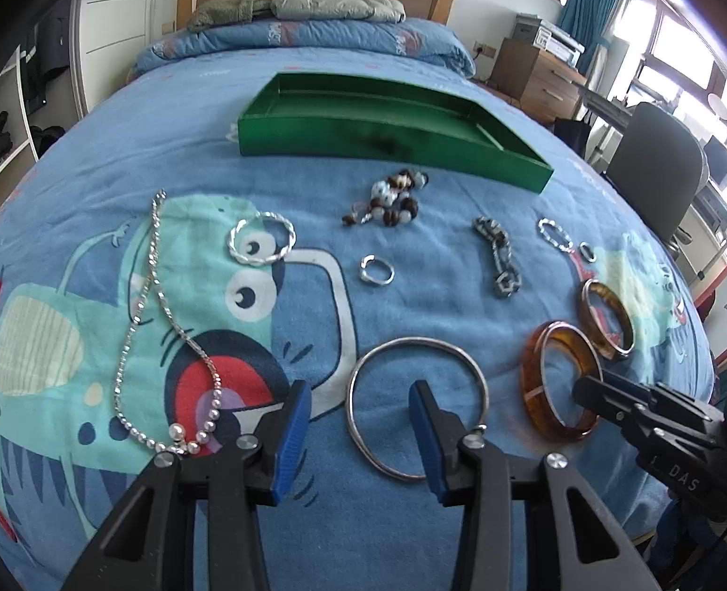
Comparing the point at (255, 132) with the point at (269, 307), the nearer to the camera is the point at (269, 307).
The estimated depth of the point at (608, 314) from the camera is 0.180 m.
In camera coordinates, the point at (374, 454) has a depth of 0.108 m.
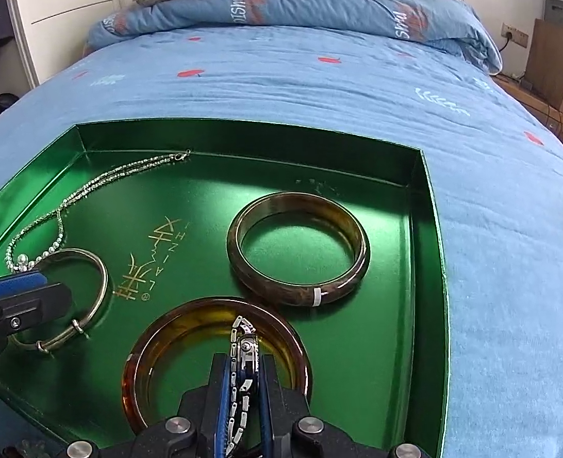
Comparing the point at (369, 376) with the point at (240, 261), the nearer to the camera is the point at (369, 376).
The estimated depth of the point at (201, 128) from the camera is 0.231 m.
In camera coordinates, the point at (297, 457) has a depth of 0.065 m.
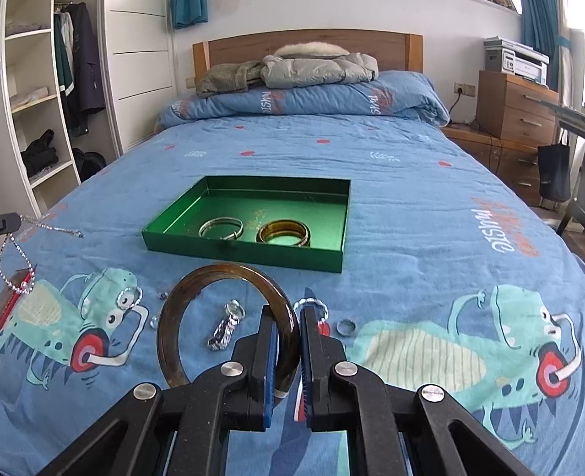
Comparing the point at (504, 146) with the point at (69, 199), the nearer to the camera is the point at (69, 199).
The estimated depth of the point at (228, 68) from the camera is 1.340 m.
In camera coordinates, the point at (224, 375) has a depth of 0.071 m.
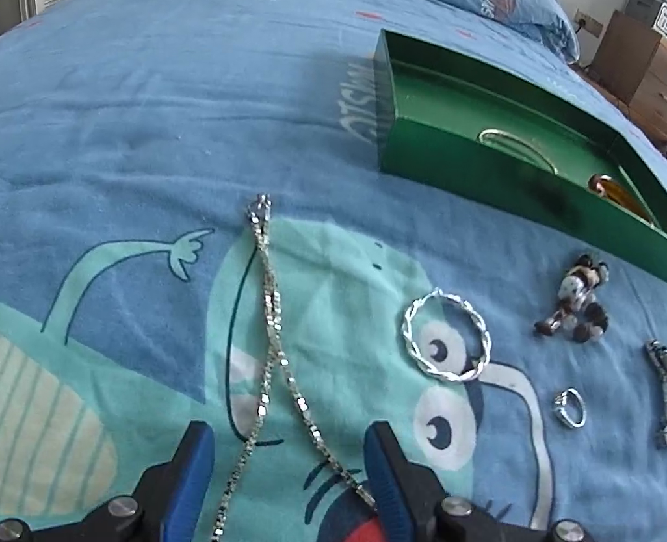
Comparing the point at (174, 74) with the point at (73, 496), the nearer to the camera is the point at (73, 496).
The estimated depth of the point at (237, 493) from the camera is 0.106 m.
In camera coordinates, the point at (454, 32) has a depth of 0.625 m.
